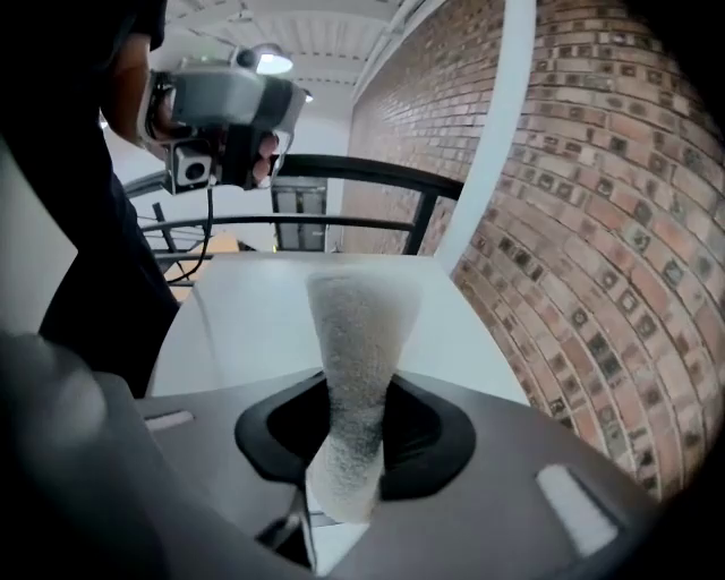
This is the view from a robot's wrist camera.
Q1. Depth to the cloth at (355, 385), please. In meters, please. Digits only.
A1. 0.086

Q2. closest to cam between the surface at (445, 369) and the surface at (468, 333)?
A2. surface at (445, 369)

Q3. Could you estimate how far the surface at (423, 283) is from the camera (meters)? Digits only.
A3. 0.390

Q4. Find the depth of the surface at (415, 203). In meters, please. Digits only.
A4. 1.062

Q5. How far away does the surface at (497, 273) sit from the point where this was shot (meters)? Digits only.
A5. 0.513

